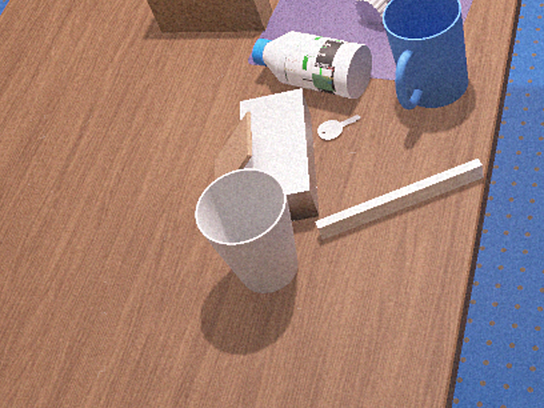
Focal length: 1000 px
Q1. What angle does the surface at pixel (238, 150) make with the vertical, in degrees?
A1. 40

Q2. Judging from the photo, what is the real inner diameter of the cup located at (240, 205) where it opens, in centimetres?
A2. 8.1

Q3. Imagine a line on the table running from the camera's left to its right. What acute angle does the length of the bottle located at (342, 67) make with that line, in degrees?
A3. 29

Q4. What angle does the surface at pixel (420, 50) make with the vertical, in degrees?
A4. 2

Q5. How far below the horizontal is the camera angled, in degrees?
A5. 50

